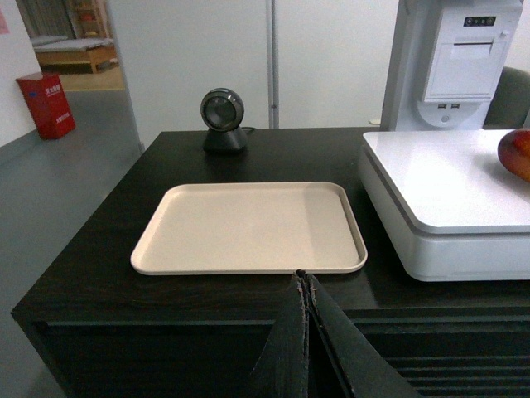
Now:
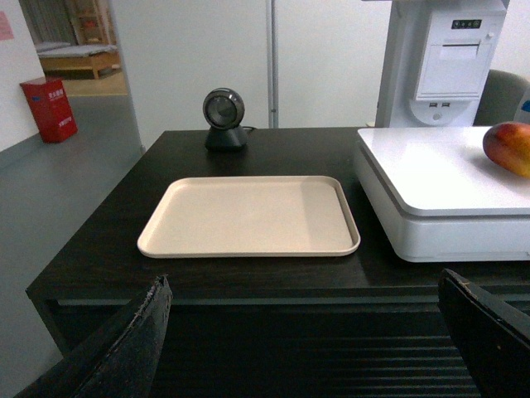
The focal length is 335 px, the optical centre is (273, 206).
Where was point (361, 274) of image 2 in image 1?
[369, 294]
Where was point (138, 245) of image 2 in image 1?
[132, 261]
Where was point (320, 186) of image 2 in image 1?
[323, 194]
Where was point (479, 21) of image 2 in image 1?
[494, 18]
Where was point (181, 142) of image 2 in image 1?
[179, 144]
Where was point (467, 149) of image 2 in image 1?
[479, 155]
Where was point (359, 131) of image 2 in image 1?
[364, 135]
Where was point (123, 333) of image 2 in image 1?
on the gripper
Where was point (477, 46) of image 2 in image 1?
[490, 45]
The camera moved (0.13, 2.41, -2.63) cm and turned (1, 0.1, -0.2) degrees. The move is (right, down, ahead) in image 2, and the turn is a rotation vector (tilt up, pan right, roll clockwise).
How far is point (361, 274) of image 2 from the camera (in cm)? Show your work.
Match in image 1: (369, 294)
Lens distortion: small
With the camera's turn undone = (369, 294) rotated by (-1, -0.1, 0.2) degrees = (369, 301)
Disparity in y = 301 - 274 = 27 px
Pixels from centre = 301 - 206 = 95 px
Depth = (focal length * move down - pixels from centre * move ahead) / disparity = (335 * 2.41 - 95 * (-2.63)) / 27 = (807.35 - (-249.85)) / 27 = 1057.2 / 27 = 39.2 cm
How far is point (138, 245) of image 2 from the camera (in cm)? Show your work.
Match in image 1: (132, 261)
Lens distortion: small
With the camera's turn undone = (132, 261) rotated by (-1, -0.1, 0.2) degrees = (131, 267)
Disparity in y = 267 - 245 = 22 px
Pixels from centre = 267 - 206 = 61 px
Depth = (focal length * move down - pixels from centre * move ahead) / disparity = (335 * 2.41 - 61 * (-2.63)) / 22 = (807.35 - (-160.43)) / 22 = 967.78 / 22 = 44.0 cm
